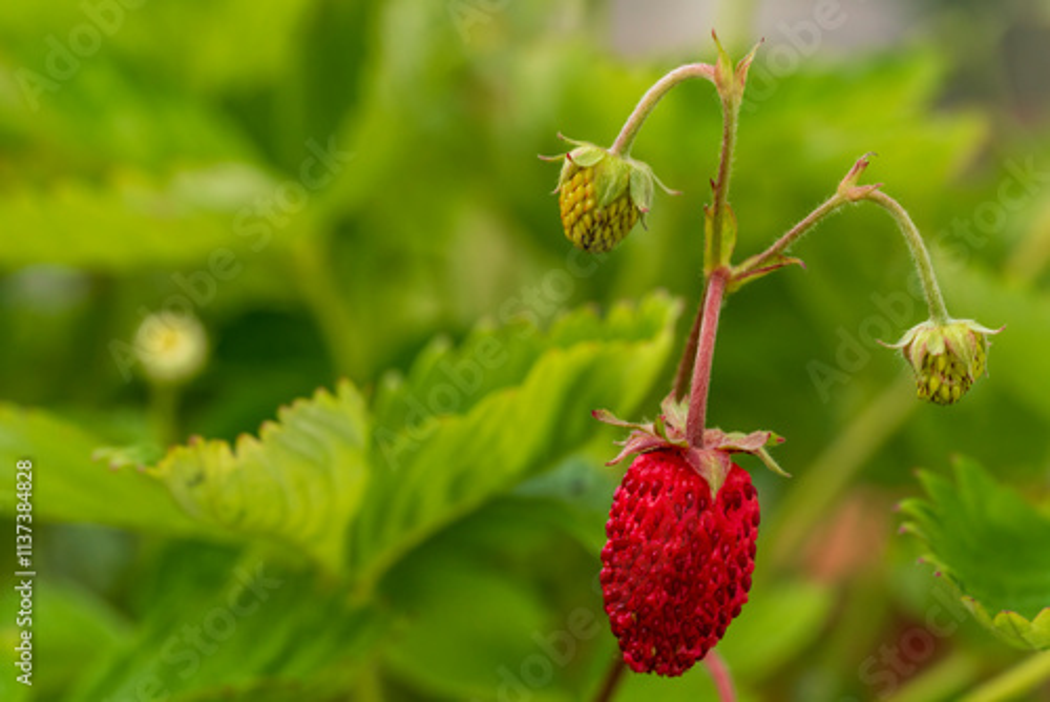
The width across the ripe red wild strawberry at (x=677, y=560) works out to 1.1 centimetres.
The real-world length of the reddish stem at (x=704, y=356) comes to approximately 1.3 centimetres.
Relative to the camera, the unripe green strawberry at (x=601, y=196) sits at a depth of 13.6 centimetres.
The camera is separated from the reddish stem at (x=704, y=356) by 13.0 centimetres.
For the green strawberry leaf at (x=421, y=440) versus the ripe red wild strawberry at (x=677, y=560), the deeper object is the green strawberry leaf.
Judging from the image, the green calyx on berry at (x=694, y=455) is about 1.5 centimetres long.
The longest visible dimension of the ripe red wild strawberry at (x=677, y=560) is 1.6 centimetres.
